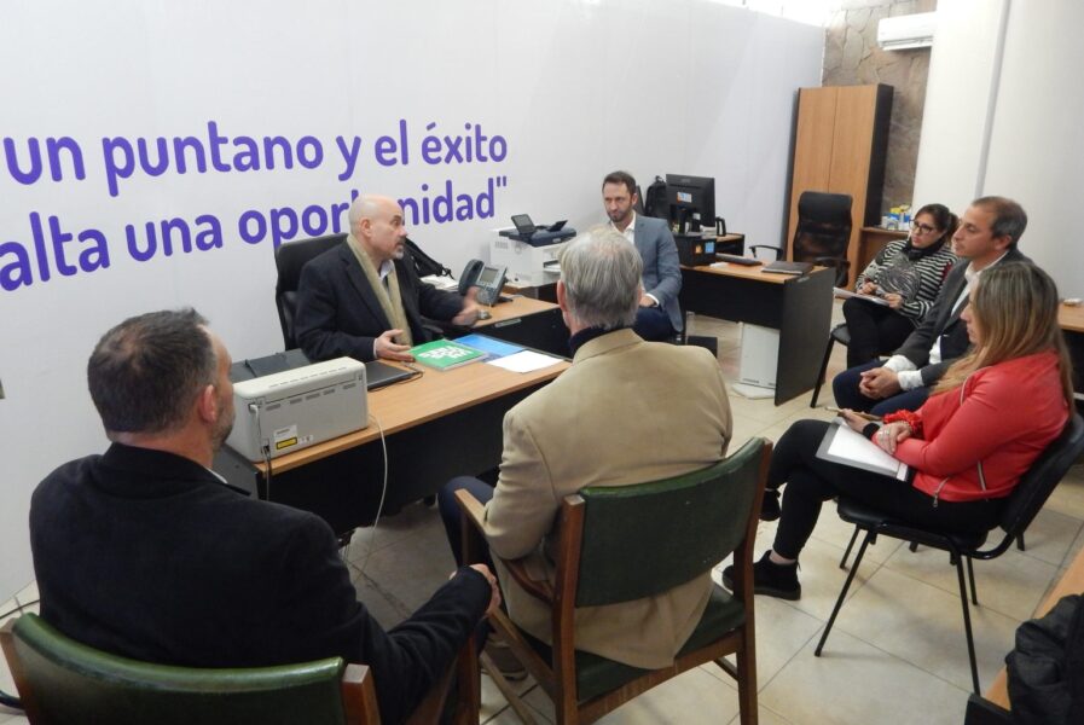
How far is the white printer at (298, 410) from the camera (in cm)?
176.2
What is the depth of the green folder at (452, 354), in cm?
250.2
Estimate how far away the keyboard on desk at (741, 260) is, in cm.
442.2
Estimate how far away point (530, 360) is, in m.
2.432
